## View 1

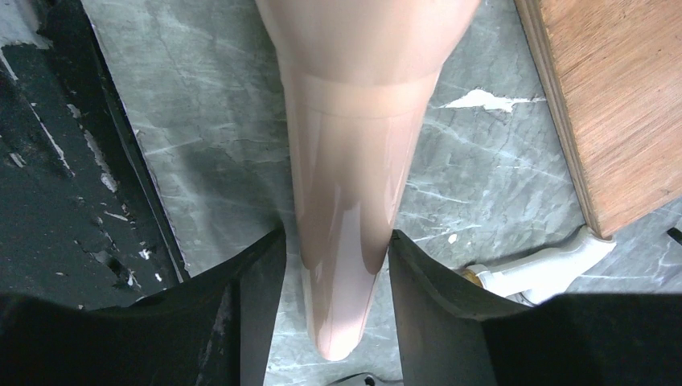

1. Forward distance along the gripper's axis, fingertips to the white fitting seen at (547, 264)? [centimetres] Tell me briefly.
Close to 2 centimetres.
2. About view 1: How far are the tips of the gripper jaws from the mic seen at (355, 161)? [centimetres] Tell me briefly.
Approximately 6 centimetres.
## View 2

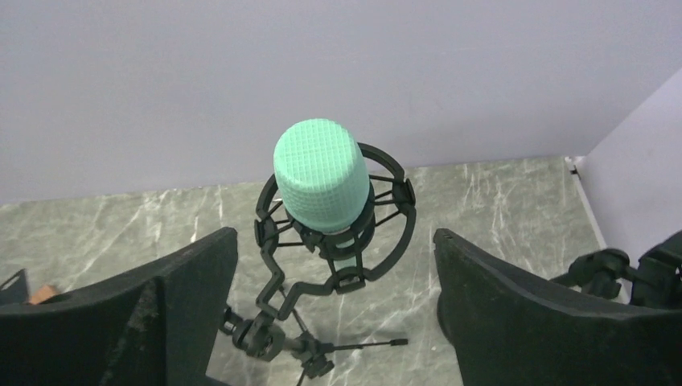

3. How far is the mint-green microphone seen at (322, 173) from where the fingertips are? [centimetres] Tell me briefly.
Roughly 3 centimetres.
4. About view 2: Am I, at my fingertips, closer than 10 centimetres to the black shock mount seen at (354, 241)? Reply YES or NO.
YES
